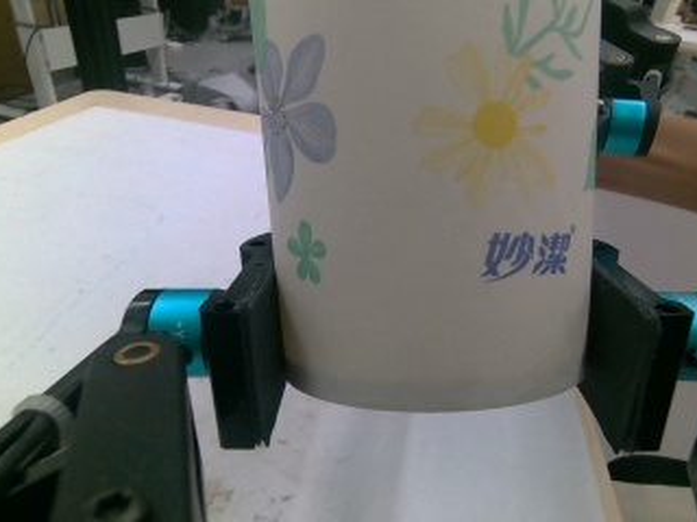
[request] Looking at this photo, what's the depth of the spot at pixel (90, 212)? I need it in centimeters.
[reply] Around 38.1 centimeters.
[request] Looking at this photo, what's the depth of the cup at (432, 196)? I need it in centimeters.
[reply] Around 7.0 centimeters.
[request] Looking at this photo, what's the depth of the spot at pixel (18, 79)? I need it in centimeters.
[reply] Around 221.7 centimeters.
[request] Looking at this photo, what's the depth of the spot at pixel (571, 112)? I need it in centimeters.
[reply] Around 7.2 centimeters.
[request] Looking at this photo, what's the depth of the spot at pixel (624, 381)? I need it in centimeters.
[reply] Around 7.6 centimeters.
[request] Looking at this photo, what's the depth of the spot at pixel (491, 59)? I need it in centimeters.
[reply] Around 6.6 centimeters.
